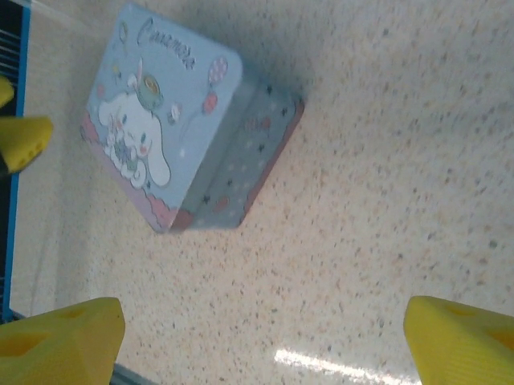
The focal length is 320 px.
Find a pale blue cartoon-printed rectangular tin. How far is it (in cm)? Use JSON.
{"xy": [185, 124], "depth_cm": 20.4}
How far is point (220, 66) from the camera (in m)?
0.19
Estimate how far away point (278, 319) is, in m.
0.24
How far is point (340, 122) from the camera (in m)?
0.22
